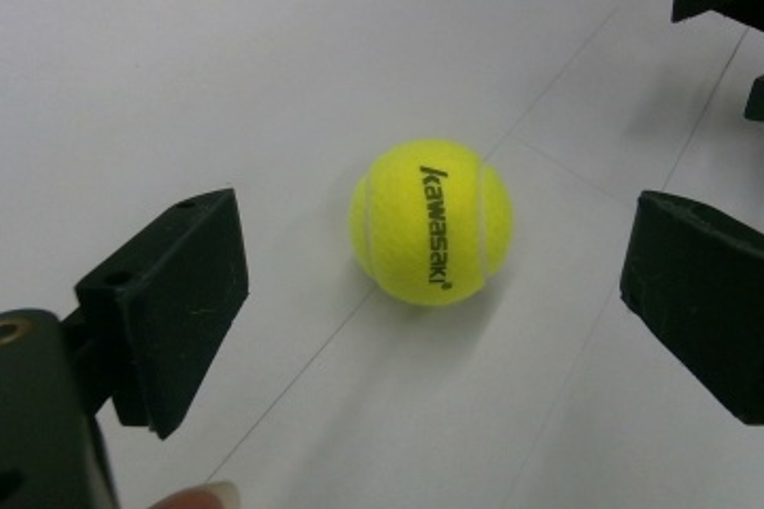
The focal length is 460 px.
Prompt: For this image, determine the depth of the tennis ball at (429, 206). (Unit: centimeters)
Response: The depth is 16.0 centimeters.

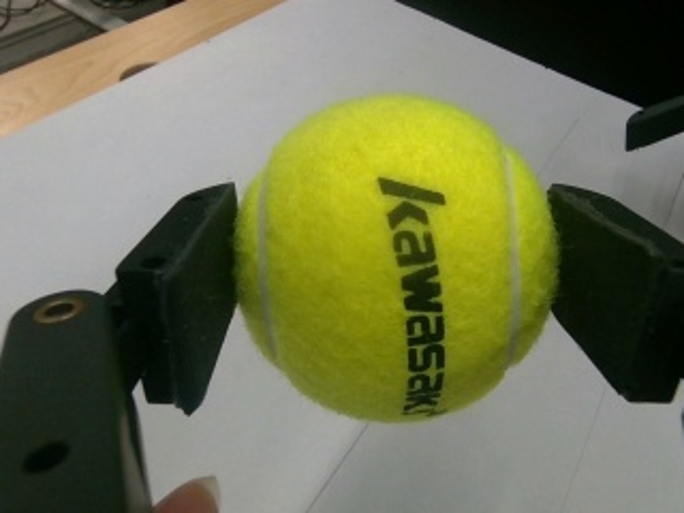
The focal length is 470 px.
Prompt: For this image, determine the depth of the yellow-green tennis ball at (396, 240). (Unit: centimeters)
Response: The depth is 6.2 centimeters.

